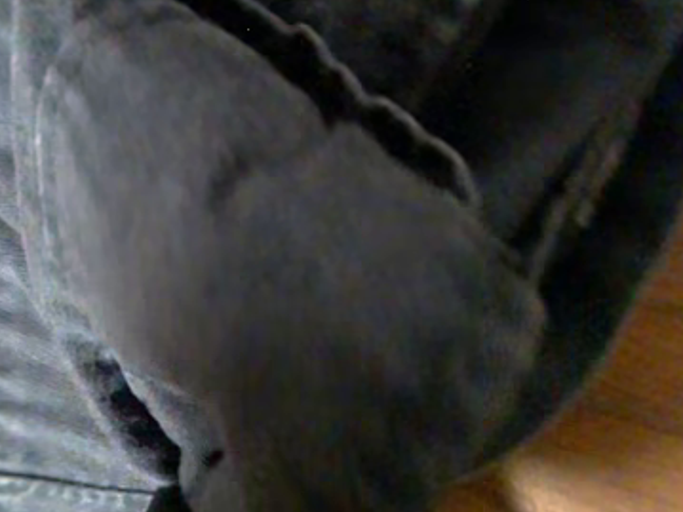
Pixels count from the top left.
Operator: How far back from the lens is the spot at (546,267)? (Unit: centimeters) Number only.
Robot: 9.6
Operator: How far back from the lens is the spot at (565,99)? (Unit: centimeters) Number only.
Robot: 9.4
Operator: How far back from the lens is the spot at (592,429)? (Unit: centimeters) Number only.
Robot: 9.3
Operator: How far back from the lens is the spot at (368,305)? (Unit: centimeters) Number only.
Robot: 8.8
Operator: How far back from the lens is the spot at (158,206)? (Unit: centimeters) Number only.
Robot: 9.1
